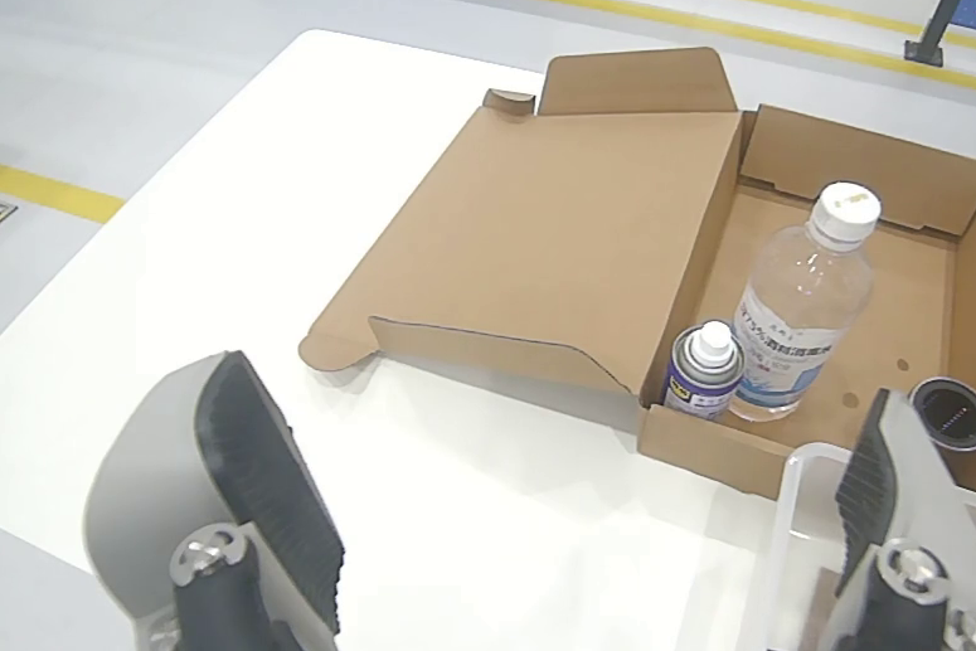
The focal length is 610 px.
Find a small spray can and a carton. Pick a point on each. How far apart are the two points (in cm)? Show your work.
Small spray can: pixel (705, 363), depth ≈ 33.9 cm
Carton: pixel (598, 220), depth ≈ 47.6 cm
Difference across the image ≈ 12.3 cm
Depth difference = 47.6 − 33.9 = 13.7 cm
Distance = √(difference across the image² + depth difference²) = √(12.3² + 13.7²) = 18.4 cm
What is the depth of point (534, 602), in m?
0.369
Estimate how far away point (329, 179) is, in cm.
57.0
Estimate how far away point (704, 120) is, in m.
0.526
